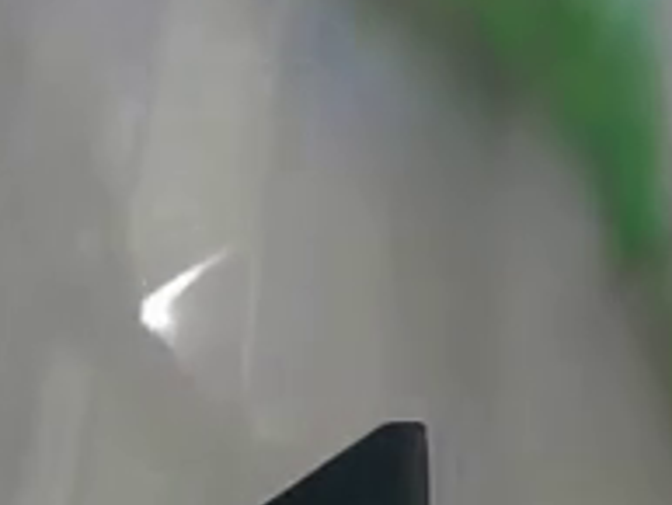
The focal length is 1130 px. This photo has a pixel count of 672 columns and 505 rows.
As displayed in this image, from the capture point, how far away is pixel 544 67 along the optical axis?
0.188 meters

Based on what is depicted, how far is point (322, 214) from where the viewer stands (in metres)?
0.170

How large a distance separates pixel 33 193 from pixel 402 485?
3.92 inches

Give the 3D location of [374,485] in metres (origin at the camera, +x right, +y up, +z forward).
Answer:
(0.003, -0.018, 0.091)

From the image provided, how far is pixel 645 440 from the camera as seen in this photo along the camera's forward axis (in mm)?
143

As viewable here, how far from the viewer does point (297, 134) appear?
181 millimetres

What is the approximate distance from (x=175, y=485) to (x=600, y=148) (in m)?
0.082

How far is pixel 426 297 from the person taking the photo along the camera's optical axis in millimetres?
160

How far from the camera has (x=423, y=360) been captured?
154mm

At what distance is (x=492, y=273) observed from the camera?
16.2 cm

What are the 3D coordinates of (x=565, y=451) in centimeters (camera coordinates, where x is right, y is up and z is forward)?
(3.0, -2.6, 14.3)

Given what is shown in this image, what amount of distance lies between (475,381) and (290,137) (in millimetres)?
52

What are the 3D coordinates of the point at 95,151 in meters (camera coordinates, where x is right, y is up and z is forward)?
(-0.034, 0.015, 0.180)

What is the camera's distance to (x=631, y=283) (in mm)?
159

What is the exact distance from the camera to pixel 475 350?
0.154m

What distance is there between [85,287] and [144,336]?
1.2cm
